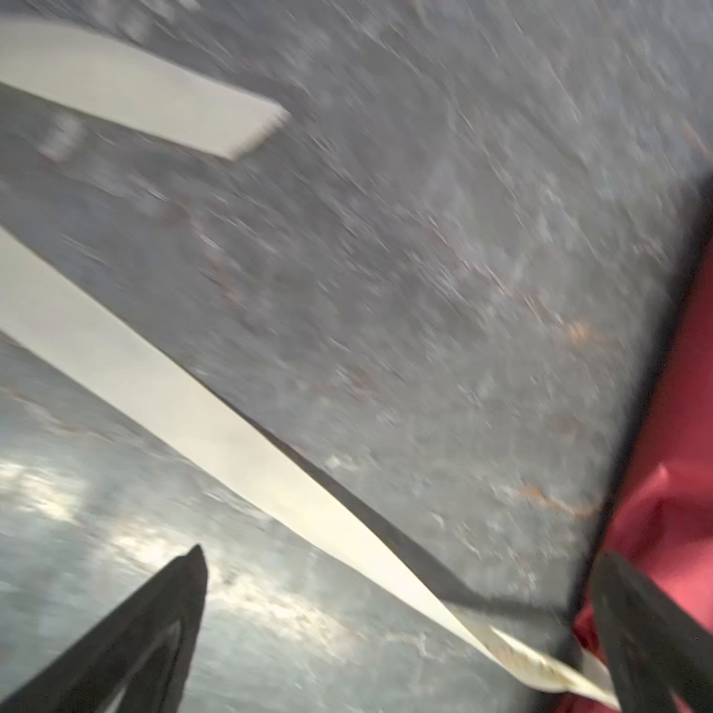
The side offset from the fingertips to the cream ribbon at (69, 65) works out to 11.2 centimetres to the left.
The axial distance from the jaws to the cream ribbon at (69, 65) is 11.1 centimetres.
